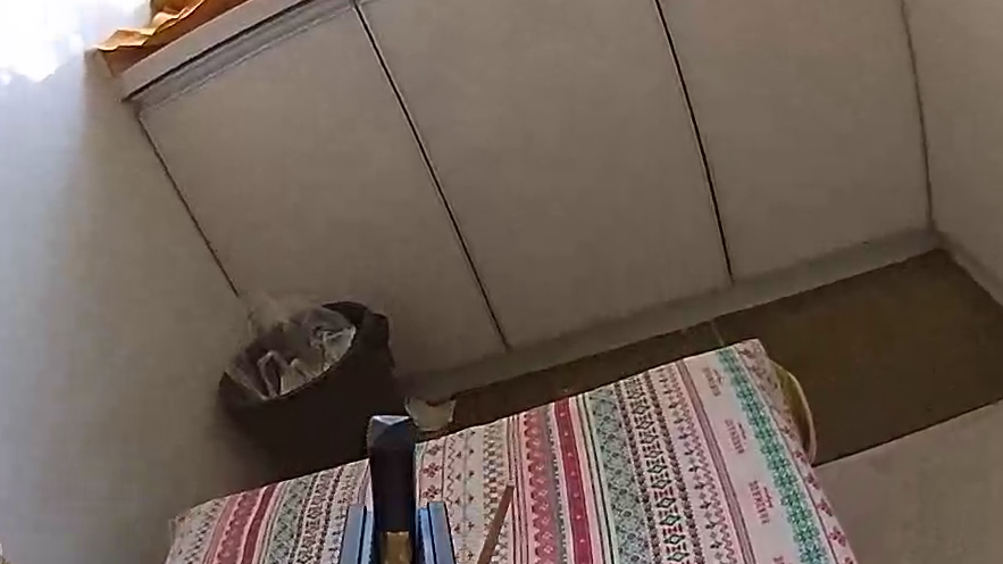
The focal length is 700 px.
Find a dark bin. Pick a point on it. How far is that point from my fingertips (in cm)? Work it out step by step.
Where the fingertips would meet: pixel (403, 550), depth ≈ 12.9 cm
Dark bin: pixel (310, 429), depth ≈ 97.7 cm
Forward = object depth − fingertip depth = 97.7 − 12.9 = 84.8 cm
Right of the fingertips ≈ -12.3 cm
Down from the fingertips ≈ 6.5 cm
Straight-line distance = √(forward² + right² + down²) = √(84.8² + (-12.3)² + 6.5²) = 85.9 cm
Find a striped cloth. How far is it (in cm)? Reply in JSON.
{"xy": [670, 541], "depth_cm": 46.2}
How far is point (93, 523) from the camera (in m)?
0.735
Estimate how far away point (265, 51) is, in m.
0.951
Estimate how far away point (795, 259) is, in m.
1.026
